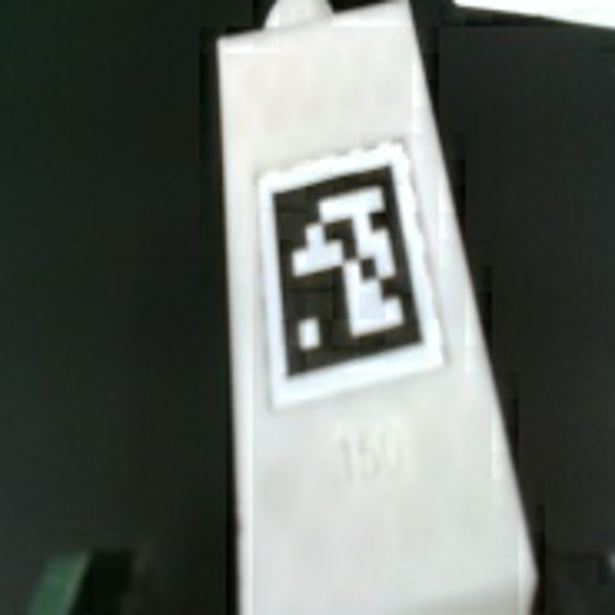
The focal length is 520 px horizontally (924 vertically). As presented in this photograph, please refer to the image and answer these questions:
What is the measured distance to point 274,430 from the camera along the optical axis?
0.232 feet

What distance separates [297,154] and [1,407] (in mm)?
73

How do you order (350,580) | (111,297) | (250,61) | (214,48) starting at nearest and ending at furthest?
(350,580) → (250,61) → (111,297) → (214,48)

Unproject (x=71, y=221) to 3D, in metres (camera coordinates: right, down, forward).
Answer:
(-0.058, -0.012, 0.129)

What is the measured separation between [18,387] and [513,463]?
104 mm

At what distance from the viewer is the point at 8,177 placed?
0.441 feet

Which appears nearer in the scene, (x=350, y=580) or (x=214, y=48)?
(x=350, y=580)

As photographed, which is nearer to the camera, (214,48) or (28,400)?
(28,400)

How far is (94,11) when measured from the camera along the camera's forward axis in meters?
0.155

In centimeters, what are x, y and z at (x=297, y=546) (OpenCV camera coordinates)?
(-0.1, 1.7, 6.4)

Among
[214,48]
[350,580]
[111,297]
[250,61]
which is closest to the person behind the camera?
[350,580]

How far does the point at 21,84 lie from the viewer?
0.478ft

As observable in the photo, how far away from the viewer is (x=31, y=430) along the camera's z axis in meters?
0.111

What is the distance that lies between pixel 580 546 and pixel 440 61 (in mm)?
78

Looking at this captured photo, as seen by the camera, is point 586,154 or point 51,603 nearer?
point 51,603

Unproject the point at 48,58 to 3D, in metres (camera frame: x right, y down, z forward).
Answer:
(-0.073, -0.039, 0.149)

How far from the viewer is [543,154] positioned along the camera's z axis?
0.429ft

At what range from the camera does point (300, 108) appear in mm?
92

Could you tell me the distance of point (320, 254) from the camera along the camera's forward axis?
0.081 metres

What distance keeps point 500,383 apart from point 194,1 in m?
0.105

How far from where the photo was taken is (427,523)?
0.065m

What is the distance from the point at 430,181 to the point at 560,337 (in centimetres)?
4.7
